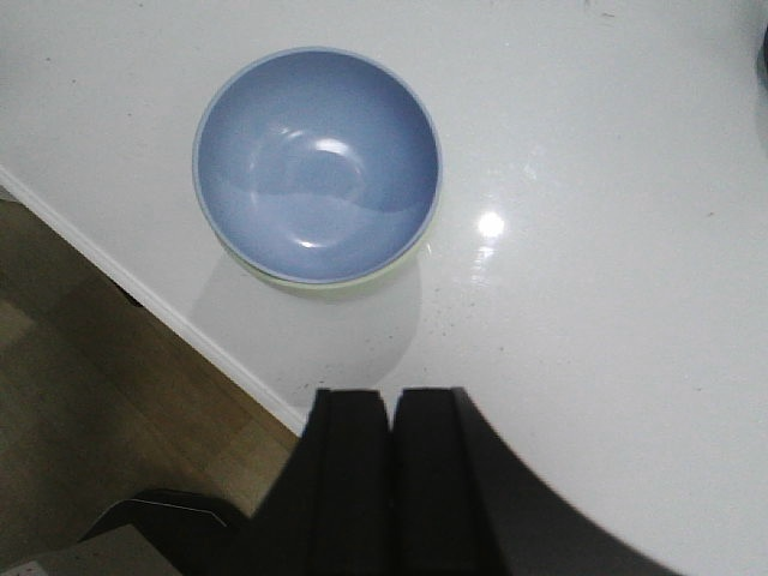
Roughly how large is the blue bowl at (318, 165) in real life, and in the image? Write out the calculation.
Physical span ≈ 13.3 cm
Edge pixels: (193, 166), (438, 166)
Apparent span = 438 - 193 = 245 px
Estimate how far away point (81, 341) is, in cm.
116.7
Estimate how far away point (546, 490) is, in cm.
8.2
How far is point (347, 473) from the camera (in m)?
0.088
